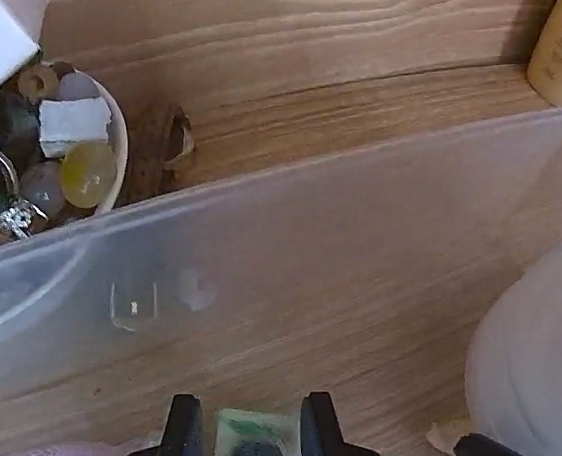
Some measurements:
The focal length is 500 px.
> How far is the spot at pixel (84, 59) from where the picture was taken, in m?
About 0.179 m.
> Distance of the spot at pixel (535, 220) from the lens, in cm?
About 21.9 cm.
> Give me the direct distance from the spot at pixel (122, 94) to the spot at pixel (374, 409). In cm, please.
About 15.9 cm.
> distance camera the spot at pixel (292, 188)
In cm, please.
About 11.7 cm.
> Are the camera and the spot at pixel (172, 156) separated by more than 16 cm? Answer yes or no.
Yes.
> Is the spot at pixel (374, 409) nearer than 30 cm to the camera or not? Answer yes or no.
Yes.
